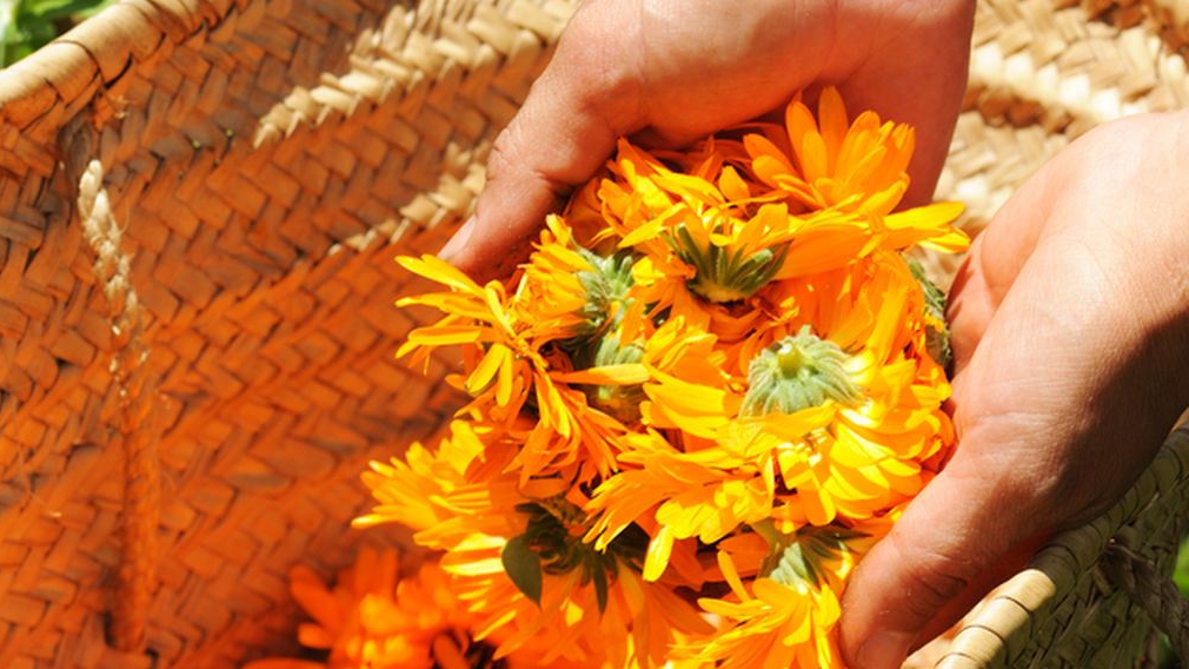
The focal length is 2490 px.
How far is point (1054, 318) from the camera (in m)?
0.58
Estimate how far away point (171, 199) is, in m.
0.75
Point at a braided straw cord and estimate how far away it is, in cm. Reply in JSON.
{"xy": [131, 410], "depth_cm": 72.5}
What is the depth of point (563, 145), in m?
0.65
